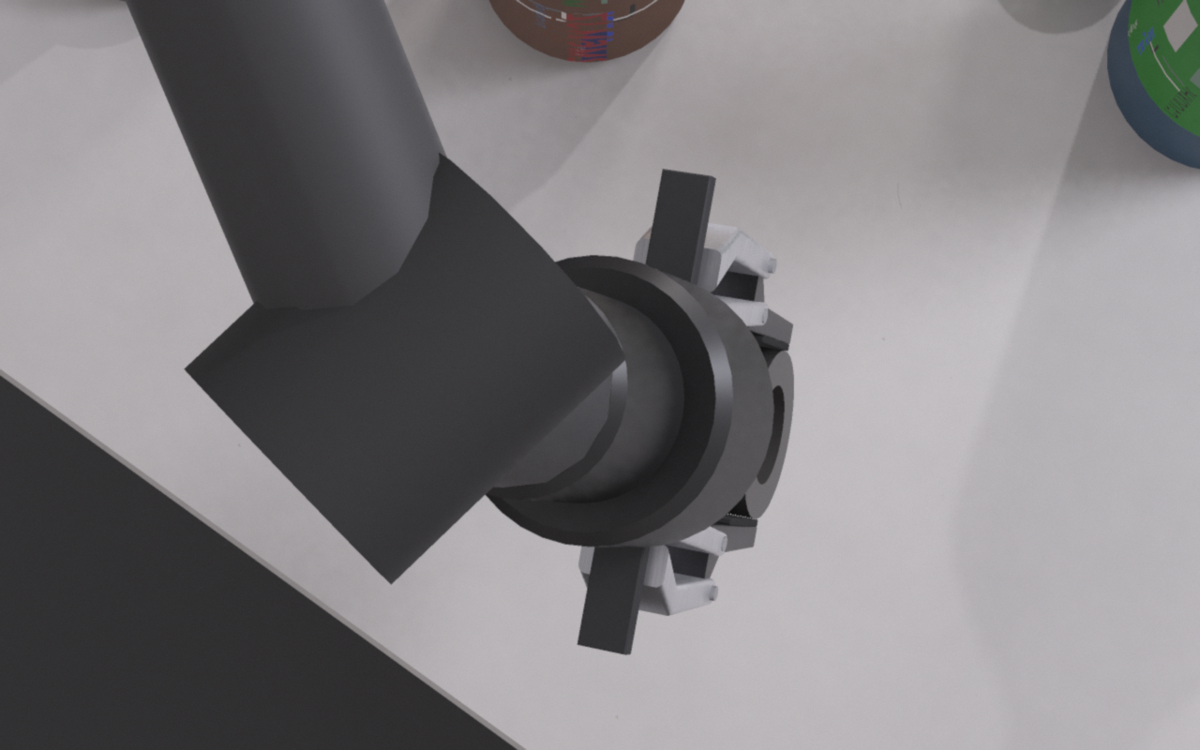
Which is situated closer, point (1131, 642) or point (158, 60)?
point (158, 60)

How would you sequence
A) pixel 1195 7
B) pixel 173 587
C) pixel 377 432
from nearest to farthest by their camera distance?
1. pixel 377 432
2. pixel 1195 7
3. pixel 173 587

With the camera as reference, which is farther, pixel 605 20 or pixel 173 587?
pixel 173 587

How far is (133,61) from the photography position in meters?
0.986

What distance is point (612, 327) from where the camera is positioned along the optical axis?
1.913 feet

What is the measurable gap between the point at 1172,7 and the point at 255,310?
18.78 inches

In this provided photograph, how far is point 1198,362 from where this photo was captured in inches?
38.16

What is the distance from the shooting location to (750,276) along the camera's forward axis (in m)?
0.744

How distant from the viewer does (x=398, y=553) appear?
503mm

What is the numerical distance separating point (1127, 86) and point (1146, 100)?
0.015m

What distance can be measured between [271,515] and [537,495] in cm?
39.1

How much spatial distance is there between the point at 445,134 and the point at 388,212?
49.5cm

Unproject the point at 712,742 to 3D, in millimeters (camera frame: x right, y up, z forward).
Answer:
(42, -139, 947)

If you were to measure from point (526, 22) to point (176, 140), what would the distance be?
147mm

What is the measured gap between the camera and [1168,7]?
88.5 cm

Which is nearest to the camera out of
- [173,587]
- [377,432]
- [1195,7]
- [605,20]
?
[377,432]

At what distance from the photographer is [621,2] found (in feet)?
2.982

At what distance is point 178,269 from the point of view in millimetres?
973

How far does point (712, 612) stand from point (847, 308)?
0.129 metres

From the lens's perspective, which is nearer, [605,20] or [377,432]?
[377,432]

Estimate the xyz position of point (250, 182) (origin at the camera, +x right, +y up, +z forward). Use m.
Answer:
(-0.068, 0.038, 0.490)

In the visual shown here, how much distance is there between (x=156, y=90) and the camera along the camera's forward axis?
984 mm

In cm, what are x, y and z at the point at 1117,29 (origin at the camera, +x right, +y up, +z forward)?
(20.0, 13.4, 97.1)
